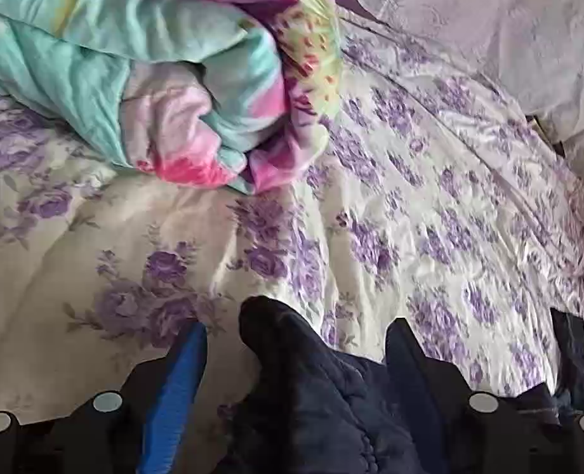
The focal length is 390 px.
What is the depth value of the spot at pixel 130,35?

13.2 centimetres

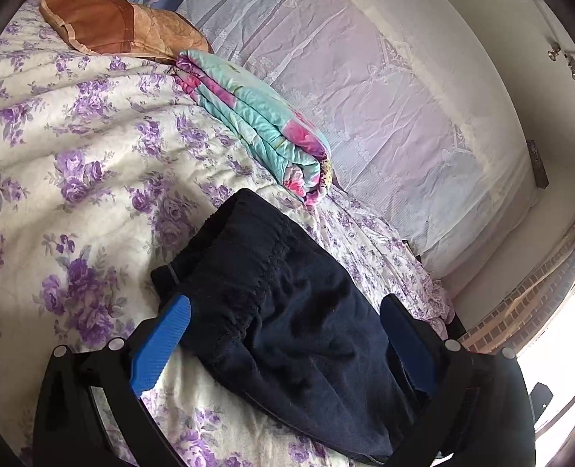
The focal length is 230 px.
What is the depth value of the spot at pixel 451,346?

6.2 centimetres

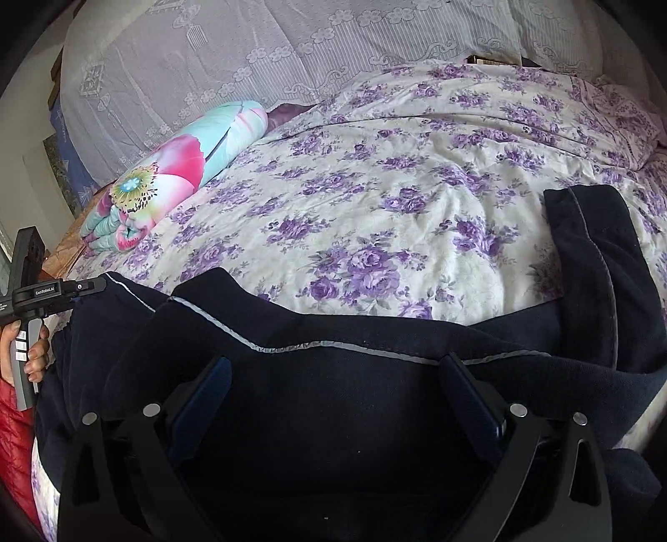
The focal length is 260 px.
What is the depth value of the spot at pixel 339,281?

16.2 centimetres

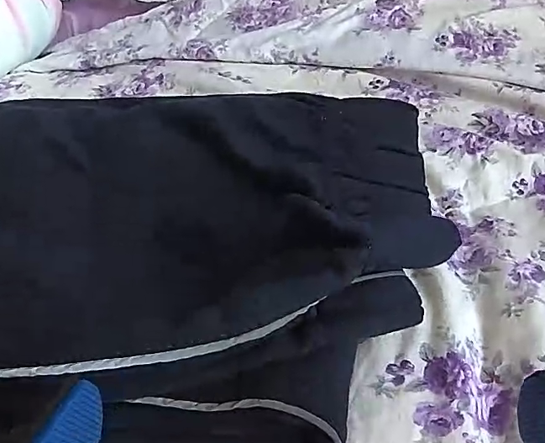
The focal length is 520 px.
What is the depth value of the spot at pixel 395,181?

20.3 centimetres

